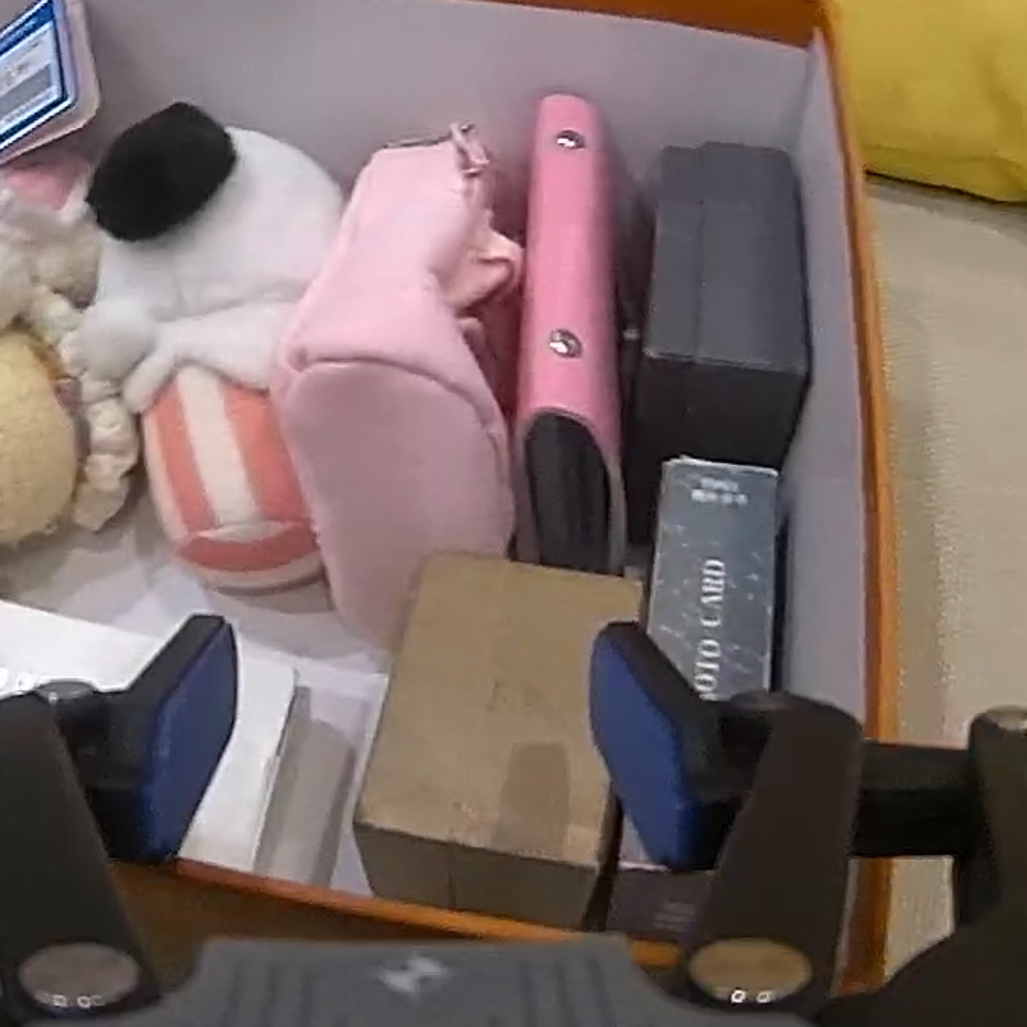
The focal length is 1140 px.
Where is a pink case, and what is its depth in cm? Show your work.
Position in the image: (390, 416)
Edge pixels: (273, 384), (492, 389)
Apparent size = √((492 − 273)² + (389 − 384)²) = 219 px
True size ≈ 4.3 cm
Depth = focal length × true size / apparent size = 1140 × 4.3 / 219 = 22.4 cm
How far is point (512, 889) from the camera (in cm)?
17.8
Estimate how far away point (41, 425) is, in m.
0.256
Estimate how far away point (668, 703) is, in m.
0.098
